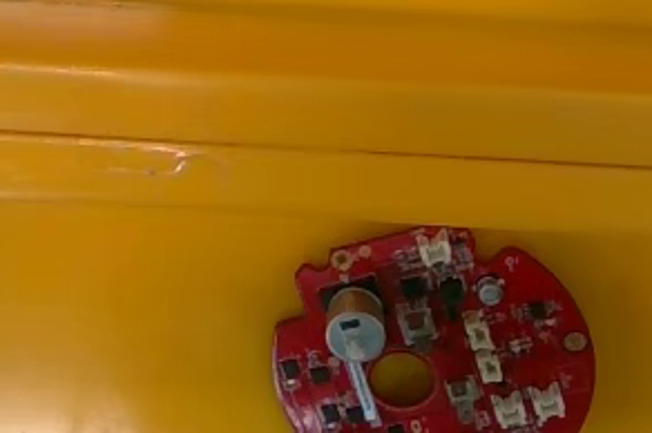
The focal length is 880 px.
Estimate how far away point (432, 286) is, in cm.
24.7
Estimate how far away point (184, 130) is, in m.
0.179
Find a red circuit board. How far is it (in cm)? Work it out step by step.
Location: (532, 344)
Opposite edges: (275, 373), (592, 355)
Apparent size = sqrt((592 - 275)^2 + (373 - 355)^2) = 318 px
Actual size ≈ 9.0 cm
Distance from the camera = focal length * actual size / apparent size = 880 * 9.0 / 318 = 24.9 cm
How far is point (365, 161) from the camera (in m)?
0.181
